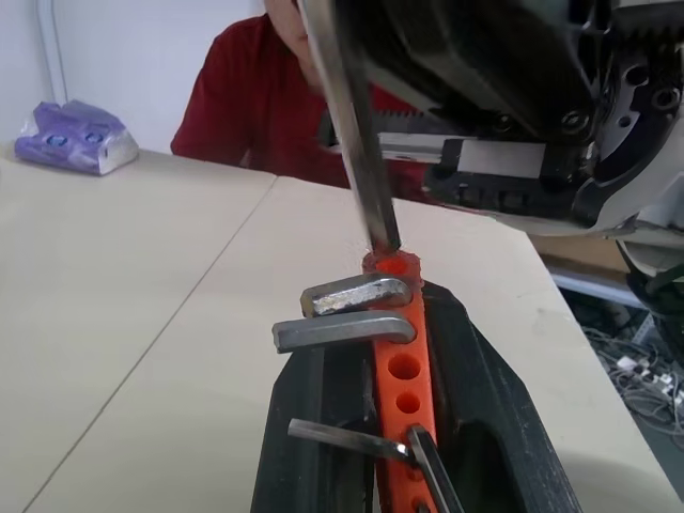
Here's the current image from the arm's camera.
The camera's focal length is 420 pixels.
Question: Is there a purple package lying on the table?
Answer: Yes, a purple package is lying near the far left side of the table.

Question: How long would a straight line from the hex key holder at [398, 363] to the point at [655, 26] be? I need it in millimetres. Leave out the unit.
Answer: 99

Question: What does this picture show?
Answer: A robot gripper is working above a pale table at an orange holder with metal hex keys in it, while a person sits in the background.

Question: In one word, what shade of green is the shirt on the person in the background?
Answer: Red

Question: Looking at this photo, is the point at [34, 139] or the point at [539, 320] farther from where the picture was taken?
Answer: point at [34, 139]

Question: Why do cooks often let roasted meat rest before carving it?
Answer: Resting helps the meat hold on to more of its juices when it is cut.

Question: Can you see whether the hex key holder at [398, 363] or the point at [637, 478] is farther from the camera?
Answer: point at [637, 478]

